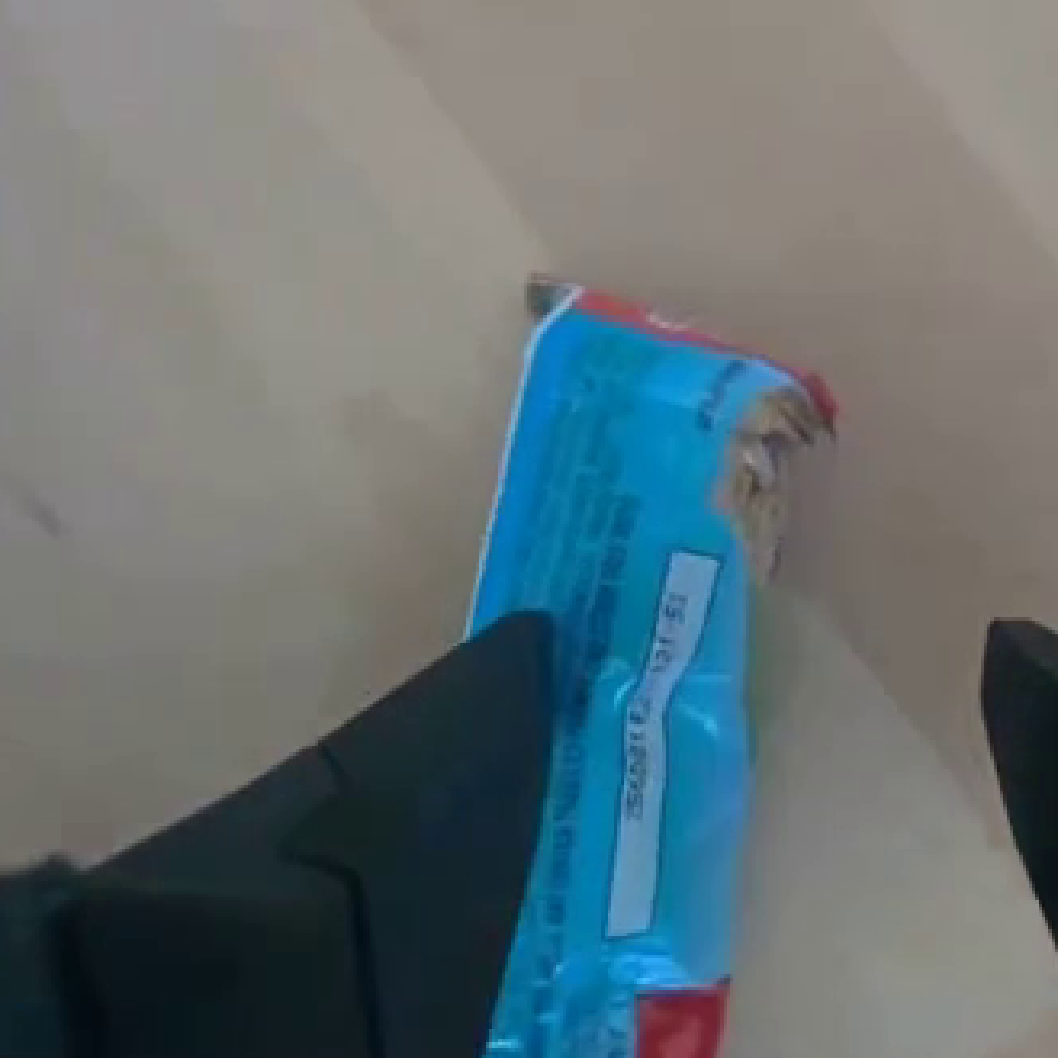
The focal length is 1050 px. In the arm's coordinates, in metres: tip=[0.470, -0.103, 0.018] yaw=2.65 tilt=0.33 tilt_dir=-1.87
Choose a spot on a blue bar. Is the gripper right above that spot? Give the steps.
Blue bar: pixel (631, 773)
Going straight down, the gripper lands at: (778, 646)
Offset right in the picture ≈ -0.015 m
Offset up in the picture ≈ -0.008 m
Picture right, in the arm's axes = (cos(yaw), sin(yaw)) = (cos(2.65), sin(2.65)) = (-0.882, 0.472)
Picture up, in the arm's axes = (-sin(yaw), cos(yaw)) = (-0.472, -0.882)
Move = offset right × picture right + offset up × picture up = -0.015 × (-0.882, 0.472) + (-0.008) × (-0.472, -0.882) = (0.017, 0.000) m
New position = tip + move = (0.470, -0.103) + (0.017, 0.000) = (0.487, -0.103) m
Distance to move = √(0.017² + 0.000²) = 0.017 m
Lined up (within 0.02 m)? 0.017 < 0.02, so yes
